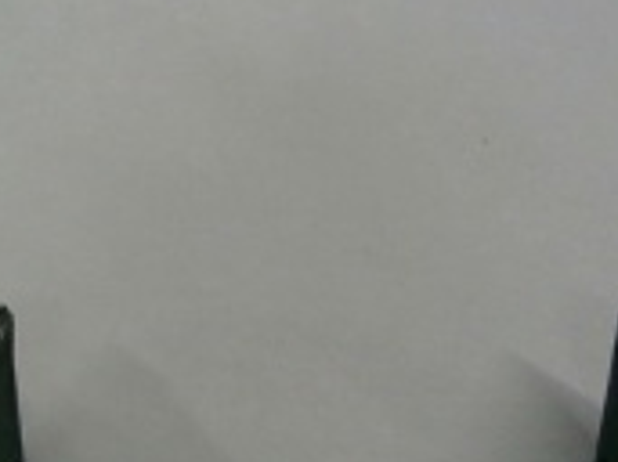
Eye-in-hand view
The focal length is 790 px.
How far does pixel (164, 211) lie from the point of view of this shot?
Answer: About 0.126 metres
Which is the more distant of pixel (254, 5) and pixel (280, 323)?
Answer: Pixel (254, 5)
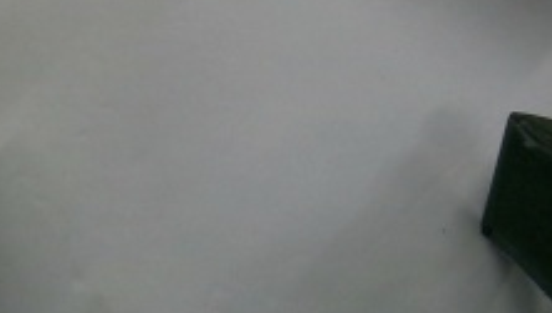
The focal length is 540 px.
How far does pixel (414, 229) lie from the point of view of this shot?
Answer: About 0.102 metres
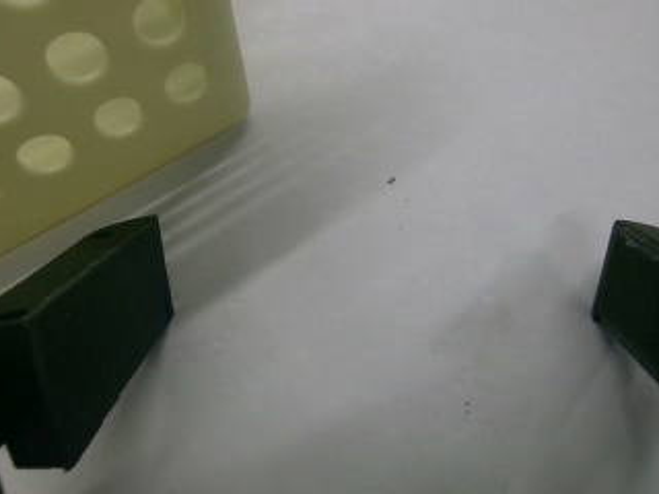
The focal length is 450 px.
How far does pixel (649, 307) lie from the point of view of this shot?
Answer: About 0.063 metres
